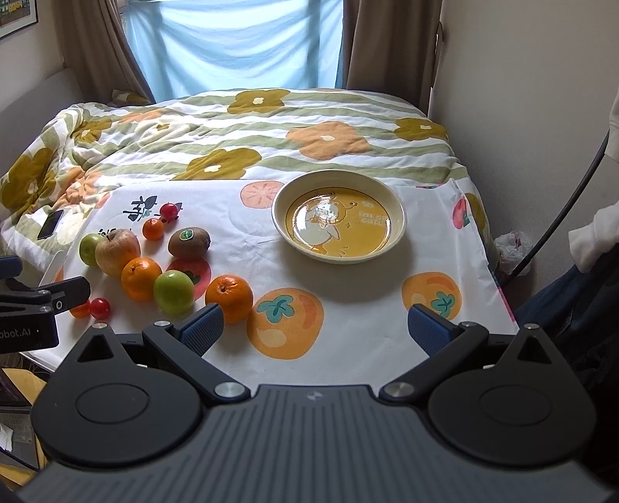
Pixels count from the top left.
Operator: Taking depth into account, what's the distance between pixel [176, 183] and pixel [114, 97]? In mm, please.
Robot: 1516
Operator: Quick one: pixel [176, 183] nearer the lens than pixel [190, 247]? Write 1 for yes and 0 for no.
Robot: 0
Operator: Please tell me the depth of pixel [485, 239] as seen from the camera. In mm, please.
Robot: 696
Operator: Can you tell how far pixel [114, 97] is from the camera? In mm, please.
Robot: 1342
